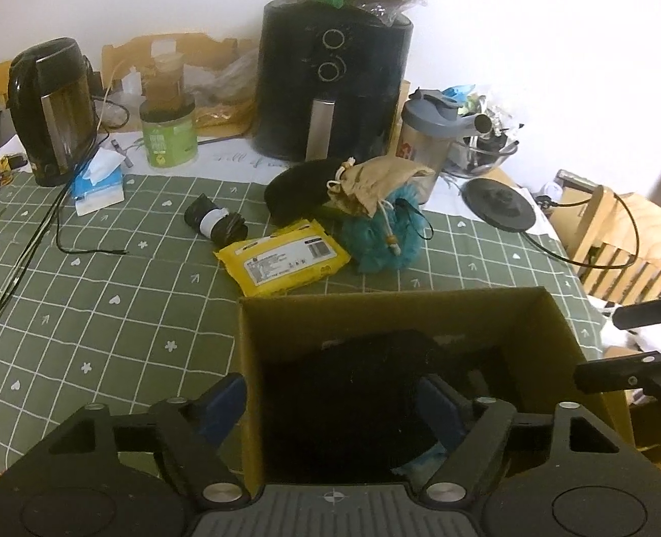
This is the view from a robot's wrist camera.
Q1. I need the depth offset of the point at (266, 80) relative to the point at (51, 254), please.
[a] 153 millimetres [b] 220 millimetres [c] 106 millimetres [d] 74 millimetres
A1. c

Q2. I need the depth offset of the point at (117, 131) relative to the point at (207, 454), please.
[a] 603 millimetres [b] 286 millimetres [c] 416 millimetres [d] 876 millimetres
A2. a

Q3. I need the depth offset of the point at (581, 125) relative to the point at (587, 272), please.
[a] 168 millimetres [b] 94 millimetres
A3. a

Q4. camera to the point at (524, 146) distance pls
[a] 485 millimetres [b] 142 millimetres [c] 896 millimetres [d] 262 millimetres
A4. c

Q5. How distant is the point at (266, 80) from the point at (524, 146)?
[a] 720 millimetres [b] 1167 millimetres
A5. a

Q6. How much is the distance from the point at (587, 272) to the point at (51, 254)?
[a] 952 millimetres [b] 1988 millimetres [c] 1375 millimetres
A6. a

